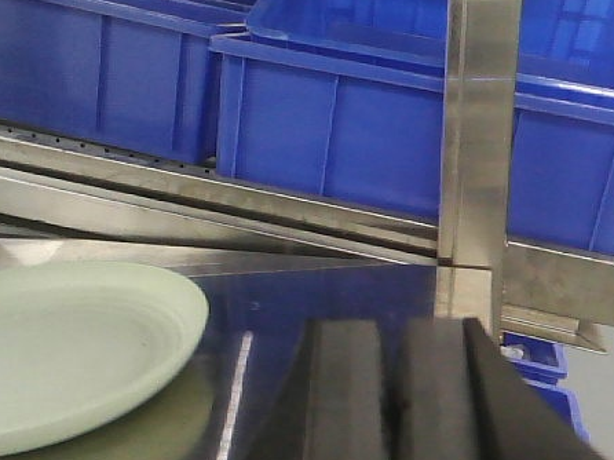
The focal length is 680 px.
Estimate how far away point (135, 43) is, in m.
0.800
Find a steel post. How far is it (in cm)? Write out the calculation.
Pixel: (482, 80)
Endpoints: (444, 103), (514, 106)
Size in the image = sqrt((514 - 444)^2 + (106 - 103)^2) = 70 px
Actual size: about 6.1 cm
Depth = focal length * actual size / size in the image = 680 * 6.1 / 70 = 59.3 cm
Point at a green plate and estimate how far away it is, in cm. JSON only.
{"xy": [64, 356], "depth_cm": 44.7}
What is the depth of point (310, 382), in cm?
9.7
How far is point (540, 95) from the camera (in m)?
0.660
